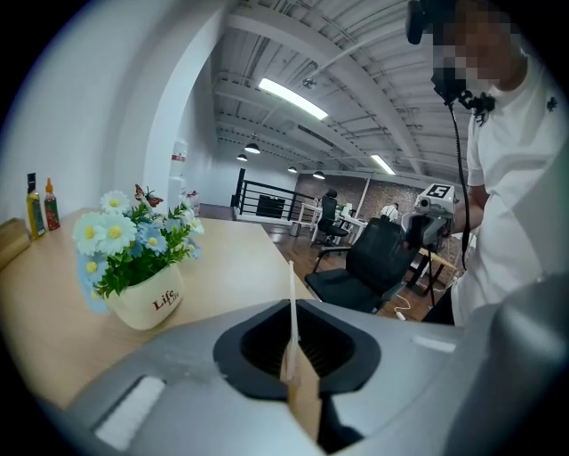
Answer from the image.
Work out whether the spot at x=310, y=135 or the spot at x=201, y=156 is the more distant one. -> the spot at x=310, y=135
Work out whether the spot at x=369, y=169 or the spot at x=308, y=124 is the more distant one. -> the spot at x=369, y=169
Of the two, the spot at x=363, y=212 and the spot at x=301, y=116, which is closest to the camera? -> the spot at x=301, y=116
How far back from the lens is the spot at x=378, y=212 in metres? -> 3.64 m
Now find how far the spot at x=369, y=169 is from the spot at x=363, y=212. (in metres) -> 1.41 m
